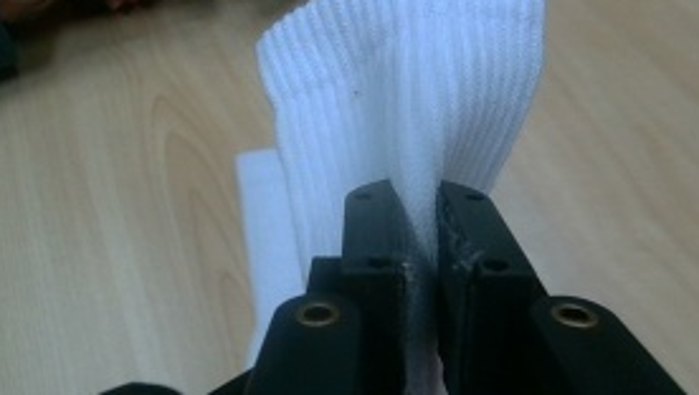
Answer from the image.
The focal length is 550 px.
| more distant: the surface at (449, 294) or the surface at (132, 297) | surface at (132, 297) |
| the surface at (226, 122) depth (from camera) (cm) | 29.7 |
| depth reading for the surface at (31, 383) (cm) | 22.8 |
| viewer distance to the surface at (545, 343) (cm) | 6.6 |
| the surface at (424, 183) distance from viewpoint (cm) | 10.6 |
| sensor-to-surface at (649, 67) distance (cm) | 30.9 |
| Euclidean the surface at (649, 67)–the surface at (31, 383) (cm) | 34.7 |
